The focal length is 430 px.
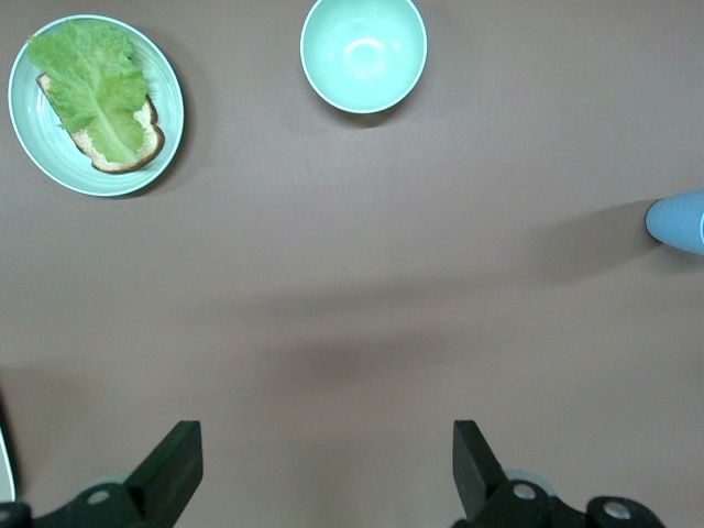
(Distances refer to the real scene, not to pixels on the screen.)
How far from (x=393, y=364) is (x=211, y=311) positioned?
247 mm

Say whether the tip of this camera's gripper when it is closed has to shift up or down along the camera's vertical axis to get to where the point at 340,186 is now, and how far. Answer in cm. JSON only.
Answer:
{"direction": "up", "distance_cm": 16.4}

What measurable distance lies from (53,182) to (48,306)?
0.16 metres

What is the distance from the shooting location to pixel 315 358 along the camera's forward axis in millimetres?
562

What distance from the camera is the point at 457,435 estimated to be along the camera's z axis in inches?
5.60

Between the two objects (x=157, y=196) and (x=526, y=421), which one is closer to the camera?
(x=157, y=196)

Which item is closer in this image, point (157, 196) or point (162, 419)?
point (157, 196)

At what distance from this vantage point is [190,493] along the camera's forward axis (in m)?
0.14

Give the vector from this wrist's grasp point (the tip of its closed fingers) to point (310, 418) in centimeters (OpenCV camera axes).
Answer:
(-5.0, 14.1, 41.2)

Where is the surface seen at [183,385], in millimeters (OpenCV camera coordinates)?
(-231, 157, 569)

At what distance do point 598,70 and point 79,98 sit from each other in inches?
23.78

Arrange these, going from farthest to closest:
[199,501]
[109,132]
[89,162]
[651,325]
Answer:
[199,501]
[651,325]
[89,162]
[109,132]

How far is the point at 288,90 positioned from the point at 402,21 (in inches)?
5.90

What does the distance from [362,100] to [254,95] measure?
0.13m

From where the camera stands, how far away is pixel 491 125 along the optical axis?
514 mm

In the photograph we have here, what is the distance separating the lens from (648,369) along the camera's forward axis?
22.25 inches

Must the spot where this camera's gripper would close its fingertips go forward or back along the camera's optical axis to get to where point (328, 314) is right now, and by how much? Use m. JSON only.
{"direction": "forward", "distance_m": 0.388}

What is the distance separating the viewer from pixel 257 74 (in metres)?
0.51

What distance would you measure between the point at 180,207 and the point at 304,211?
0.15 meters

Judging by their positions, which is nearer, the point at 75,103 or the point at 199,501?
the point at 75,103

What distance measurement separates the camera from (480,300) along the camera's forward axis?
21.65 inches

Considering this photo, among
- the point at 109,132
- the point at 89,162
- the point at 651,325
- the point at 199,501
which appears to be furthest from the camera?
the point at 199,501

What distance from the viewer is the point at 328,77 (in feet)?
1.59

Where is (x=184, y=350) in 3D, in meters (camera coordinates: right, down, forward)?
(-0.226, 0.108, 0.561)

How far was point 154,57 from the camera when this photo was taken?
1.600 ft

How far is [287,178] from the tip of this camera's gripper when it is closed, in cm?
40.6

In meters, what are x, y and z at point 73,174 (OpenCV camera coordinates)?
(-0.342, -0.114, 0.511)
